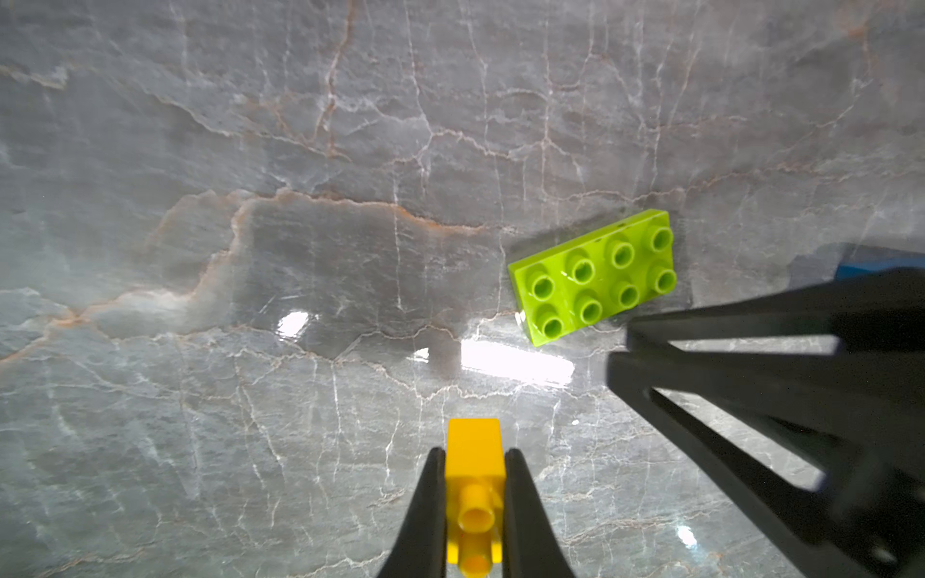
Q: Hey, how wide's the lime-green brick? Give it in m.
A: The lime-green brick has a width of 0.03 m.
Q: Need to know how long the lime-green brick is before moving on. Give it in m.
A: The actual length of the lime-green brick is close to 0.06 m.
